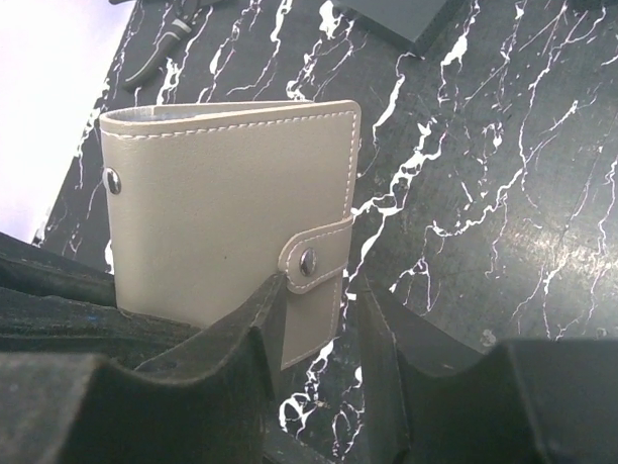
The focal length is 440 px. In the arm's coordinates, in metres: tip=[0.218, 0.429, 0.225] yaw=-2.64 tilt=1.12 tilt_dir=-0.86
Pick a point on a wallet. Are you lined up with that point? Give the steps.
Wallet: at (229, 175)
Spot straight below the gripper: (337, 286)
Gap right in the image ≈ -0.009 m
Gap up in the image ≈ 0.028 m
Image right, in the arm's axes = (cos(yaw), sin(yaw)) = (cos(-2.64), sin(-2.64)) = (-0.877, -0.481)
Image up, in the arm's axes = (-sin(yaw), cos(yaw)) = (0.481, -0.877)
Move = gap right × image right + gap up × image up = -0.009 × (-0.877, -0.481) + 0.028 × (0.481, -0.877) = (0.021, -0.020) m
Goal = tip + move = (0.218, 0.429) + (0.021, -0.020) = (0.239, 0.409) m
Length of the move = √(0.021² + (-0.020)²) = 0.029 m
Lined up (within 0.02 m)? 0.029 ≥ 0.02, so no
